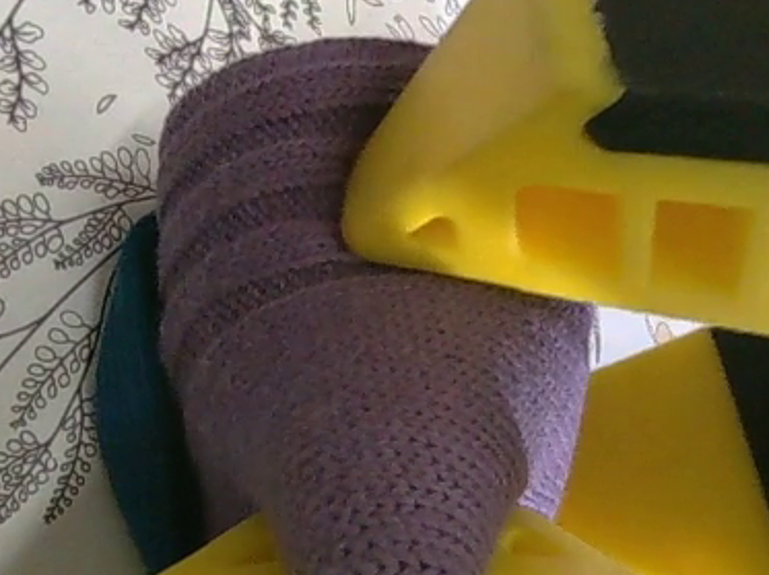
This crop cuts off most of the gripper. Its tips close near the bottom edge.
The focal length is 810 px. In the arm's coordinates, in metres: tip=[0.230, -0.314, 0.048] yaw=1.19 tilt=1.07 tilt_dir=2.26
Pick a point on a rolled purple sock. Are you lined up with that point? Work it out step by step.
Rolled purple sock: at (324, 371)
Spot straight below the gripper: (387, 563)
Error right in the image ~ -0.019 m
Error up in the image ~ 0.016 m
Image right, in the arm's axes = (cos(yaw), sin(yaw)) = (cos(1.19), sin(1.19)) = (0.372, 0.928)
Image up, in the arm's axes = (-sin(yaw), cos(yaw)) = (-0.928, 0.372)
Move = error right * image right + error up * image up = -0.019 * (0.372, 0.928) + 0.016 * (-0.928, 0.372) = (-0.022, -0.012) m
New position = tip + move = (0.230, -0.314) + (-0.022, -0.012) = (0.208, -0.326) m
Distance to move = sqrt((-0.022)**2 + (-0.012)**2) = 0.025 m
Lined up (within 0.02 m)? 0.025 >= 0.02, so no
